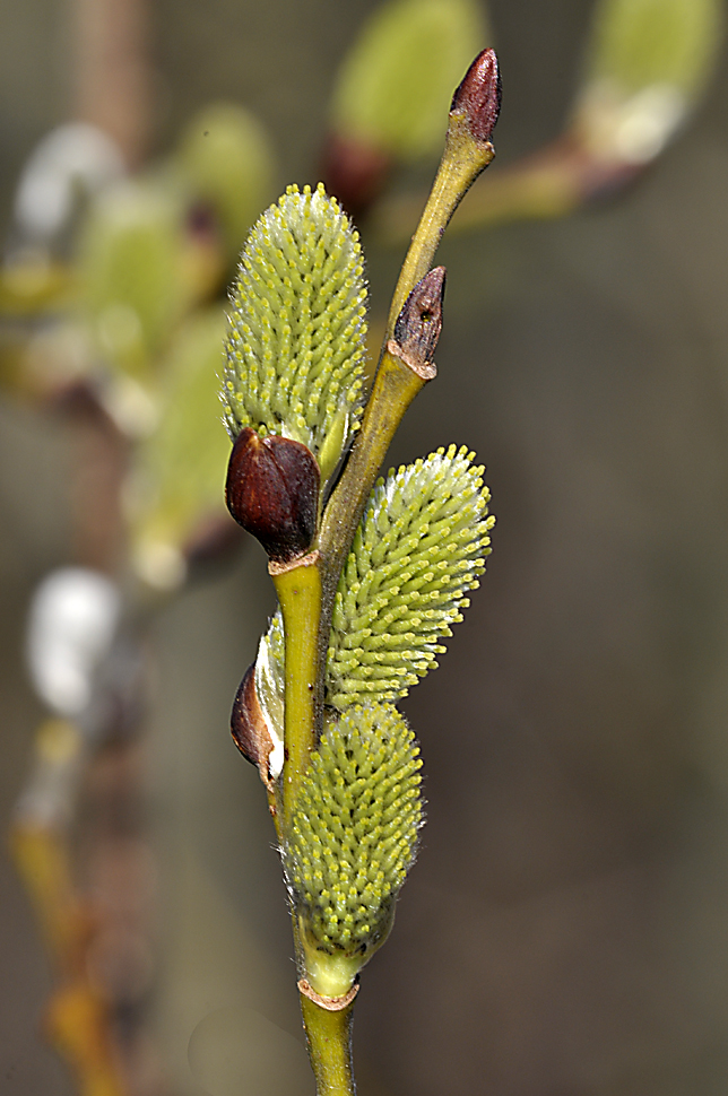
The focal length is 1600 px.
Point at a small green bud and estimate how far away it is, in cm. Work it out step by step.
Pixel: (299, 329)
Edge pixels: (305, 186), (323, 483)
Apparent span = sqrt((323 - 305)^2 + (483 - 186)^2) = 298 px
True span: about 1.9 cm
Depth = focal length * true span / apparent span = 1600 * 1.9 / 298 = 10.2 cm
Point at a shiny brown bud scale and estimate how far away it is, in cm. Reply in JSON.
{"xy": [274, 493], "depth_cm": 10.4}
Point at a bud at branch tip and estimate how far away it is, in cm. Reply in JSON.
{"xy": [479, 96], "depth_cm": 10.3}
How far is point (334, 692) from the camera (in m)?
0.11
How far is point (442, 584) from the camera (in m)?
0.11
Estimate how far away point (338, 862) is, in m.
0.11
